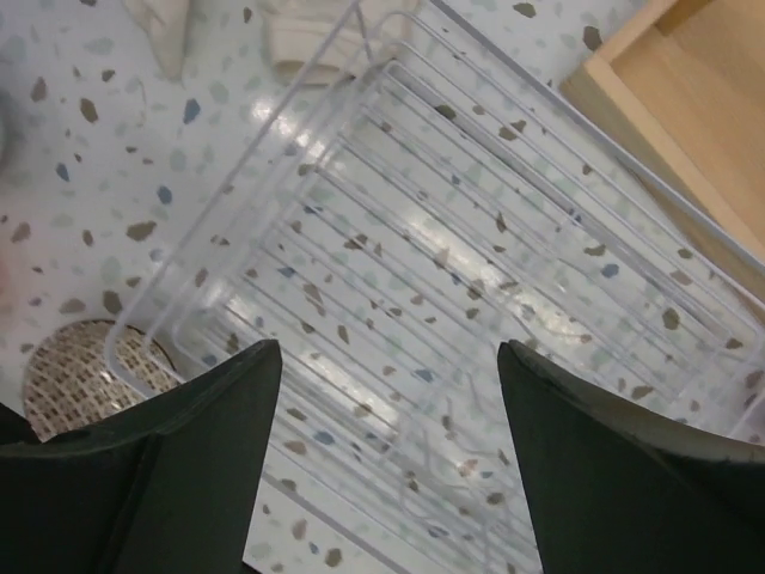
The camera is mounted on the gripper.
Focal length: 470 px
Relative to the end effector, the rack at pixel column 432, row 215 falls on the right.
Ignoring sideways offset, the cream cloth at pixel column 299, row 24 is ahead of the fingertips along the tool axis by 30.3 centimetres.
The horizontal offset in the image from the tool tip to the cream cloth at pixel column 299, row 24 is 7.0 centimetres to the left.
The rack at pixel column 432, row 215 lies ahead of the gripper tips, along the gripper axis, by 22.8 centimetres.
